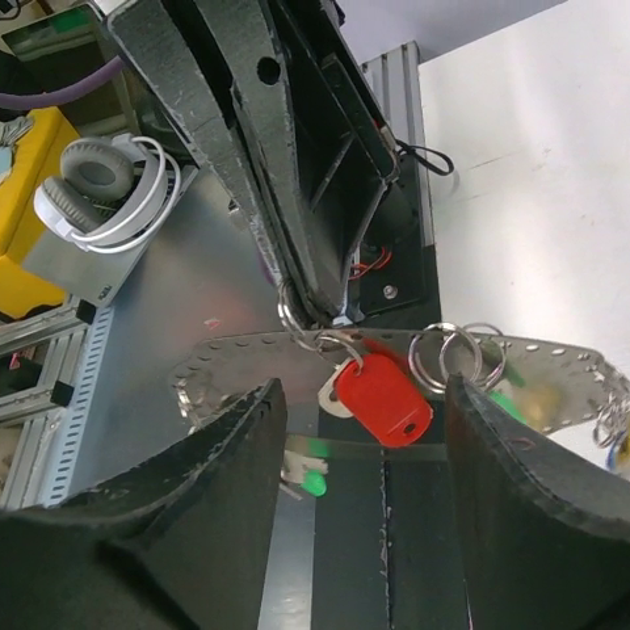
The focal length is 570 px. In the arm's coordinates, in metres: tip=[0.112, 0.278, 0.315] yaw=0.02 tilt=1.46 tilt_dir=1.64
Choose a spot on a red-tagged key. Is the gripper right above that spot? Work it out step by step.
Red-tagged key: at (378, 393)
Going straight down, the gripper lands at: (572, 561)
Error right in the image ≈ -0.011 m
Error up in the image ≈ 0.012 m
Image right, in the arm's axes = (cos(yaw), sin(yaw)) = (cos(0.02), sin(0.02)) = (1.000, 0.020)
Image up, in the arm's axes = (-sin(yaw), cos(yaw)) = (-0.020, 1.000)
Move = error right · image right + error up · image up = -0.011 · (1.000, 0.020) + 0.012 · (-0.020, 1.000) = (-0.011, 0.012) m
Goal = tip + move = (0.112, 0.278) + (-0.011, 0.012) = (0.101, 0.290) m
Length of the move = √((-0.011)² + 0.012²) = 0.016 m
Lined up (within 0.02 m)? 0.016 < 0.02, so yes
